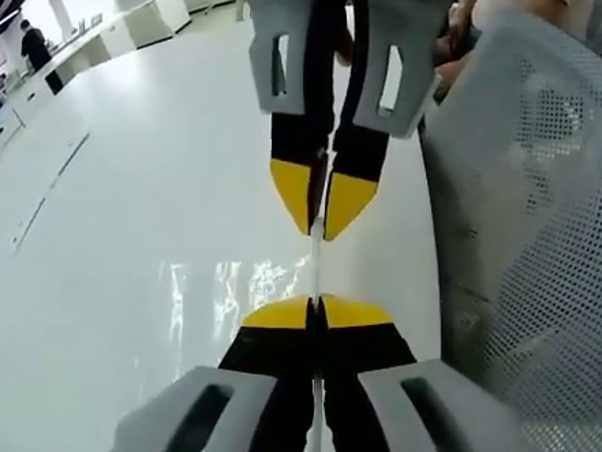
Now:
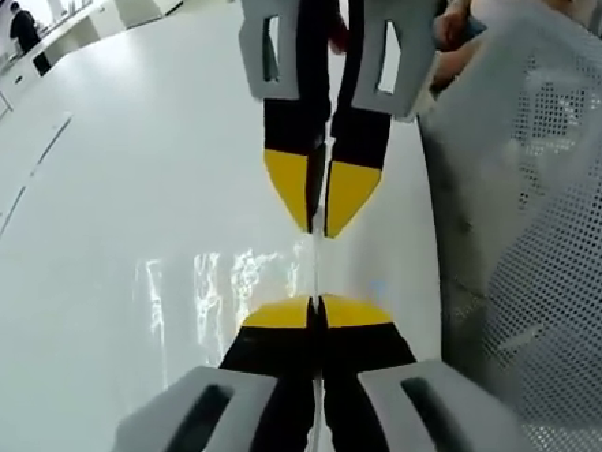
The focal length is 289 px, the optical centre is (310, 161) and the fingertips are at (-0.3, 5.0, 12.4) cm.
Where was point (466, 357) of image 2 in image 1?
[468, 358]
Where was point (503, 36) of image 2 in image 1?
[494, 47]
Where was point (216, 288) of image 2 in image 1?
[234, 295]
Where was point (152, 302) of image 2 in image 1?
[171, 305]
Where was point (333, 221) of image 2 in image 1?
[332, 227]
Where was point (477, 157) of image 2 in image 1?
[477, 164]
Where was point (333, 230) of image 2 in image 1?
[331, 234]
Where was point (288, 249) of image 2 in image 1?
[297, 257]
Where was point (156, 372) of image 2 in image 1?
[169, 375]
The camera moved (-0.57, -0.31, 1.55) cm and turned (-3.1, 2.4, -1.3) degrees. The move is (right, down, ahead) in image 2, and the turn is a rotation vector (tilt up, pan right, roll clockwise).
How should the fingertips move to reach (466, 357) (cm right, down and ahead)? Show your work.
Same point in image 1: (468, 358)
Lens distortion: too large to triangulate
Depth ≈ 13.4 cm
Right of the camera ≈ 10.0 cm
Down from the camera ≈ 12.6 cm
From the fingertips = (right, down, depth) − fingertips = (10.0, 12.6, 13.4) − (-0.3, 5.0, 12.4) = (10.3, 7.6, 1.0) cm
Would closing now pinch that exact spot? no
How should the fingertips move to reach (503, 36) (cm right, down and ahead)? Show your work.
Same point in image 1: (494, 47)
Lens distortion: too large to triangulate
Depth ≈ 17.2 cm
Right of the camera ≈ 15.0 cm
Down from the camera ≈ -9.8 cm
From the fingertips = (right, down, depth) − fingertips = (15.0, -9.8, 17.2) − (-0.3, 5.0, 12.4) = (15.3, -14.8, 4.8) cm
Would closing now pinch that exact spot? no
